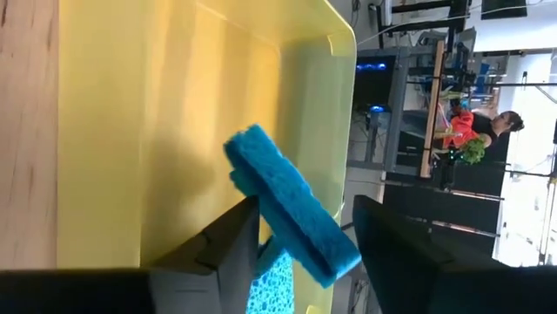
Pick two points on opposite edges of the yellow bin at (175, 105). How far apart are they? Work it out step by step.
Physical size: about 19.1 cm
Edges: (58, 133), (348, 133)
Size in the image = 348 - 58 = 290 px
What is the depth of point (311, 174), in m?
0.25
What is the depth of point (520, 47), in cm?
302.4
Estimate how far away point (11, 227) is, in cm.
10.5
